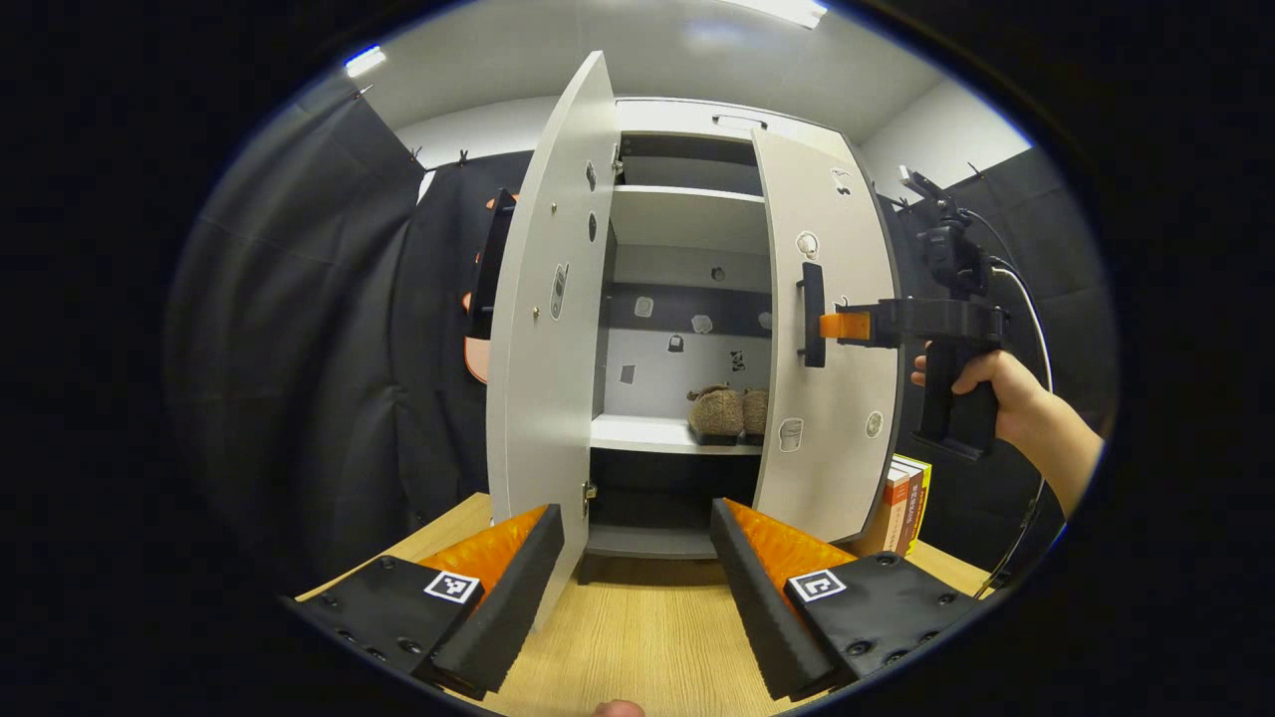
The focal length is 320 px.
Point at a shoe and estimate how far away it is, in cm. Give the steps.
Pixel: (719, 406)
Endpoints: (689, 416), (742, 414)
Apparent size = √((742 − 689)² + (416 − 414)²) = 53 px
Physical size ≈ 7.7 cm
Distance from the camera = focal length × physical size / apparent size = 320 × 7.7 / 53 = 46.5 cm
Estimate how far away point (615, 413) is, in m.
0.73
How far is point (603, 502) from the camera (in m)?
0.69
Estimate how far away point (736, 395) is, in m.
0.44
